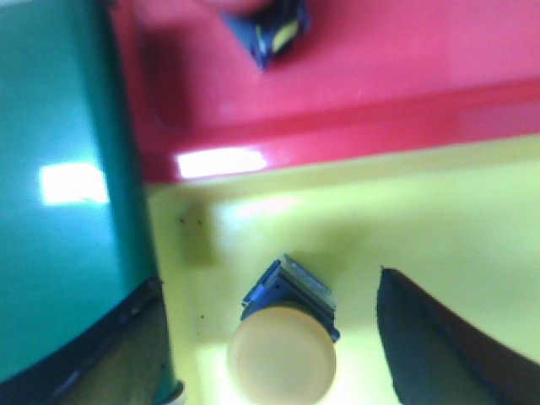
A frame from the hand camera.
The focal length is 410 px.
Teleop check — nudging the hand 2 inches forward, would it still be short of the red tray at column 386, row 76? (Y/N)
=> Y
How far is the yellow tray at column 449, row 215 from the end effector fingertips in inches? Number only.
=> 5.0
For the next grasp on the red tray at column 386, row 76, shift left or shift right?
=> right
